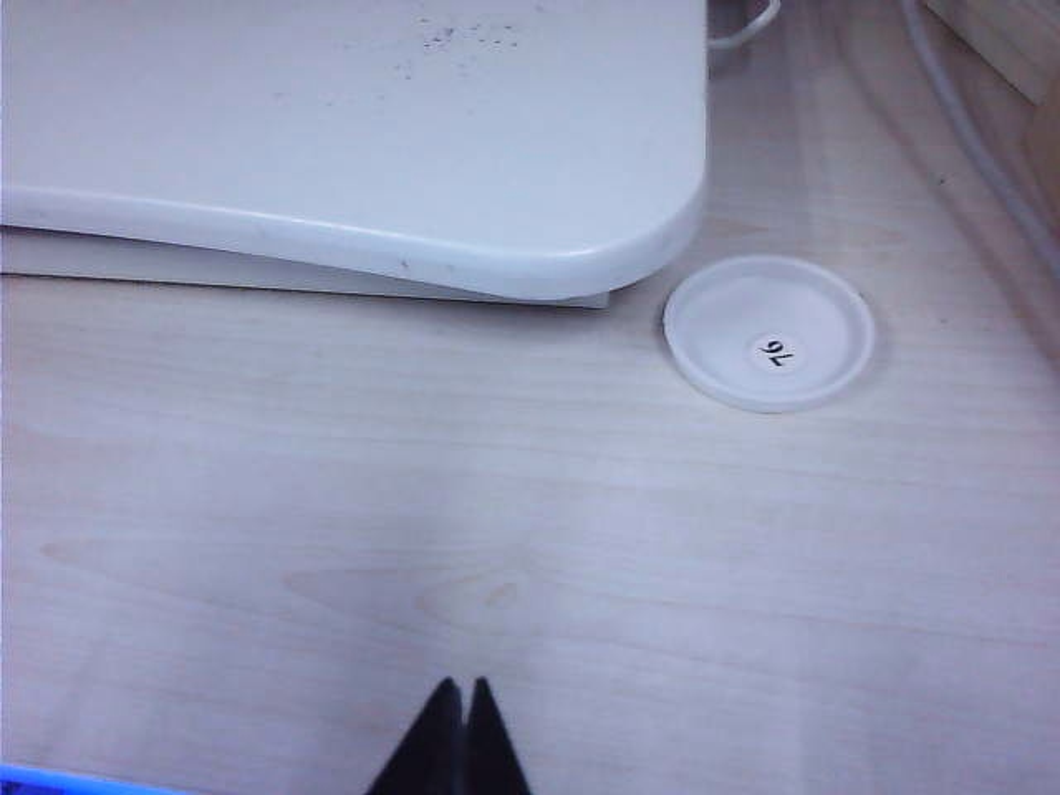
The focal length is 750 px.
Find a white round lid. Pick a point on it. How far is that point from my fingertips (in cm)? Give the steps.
Where the fingertips would meet: pixel (469, 688), depth ~ 9.6 cm
White round lid: pixel (770, 332), depth ~ 26.4 cm
Forward = object depth - fingertip depth = 26.4 - 9.6 = 16.8 cm
Right of the fingertips ~ 9.0 cm
Down from the fingertips ~ -5.9 cm
Distance = sqrt(forward**2 + right**2 + down**2) = sqrt(16.8**2 + 9.0**2 + (-5.9)**2) = 20.0 cm
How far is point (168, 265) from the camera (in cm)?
27.5
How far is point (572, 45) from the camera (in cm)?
28.7
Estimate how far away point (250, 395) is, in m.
0.258
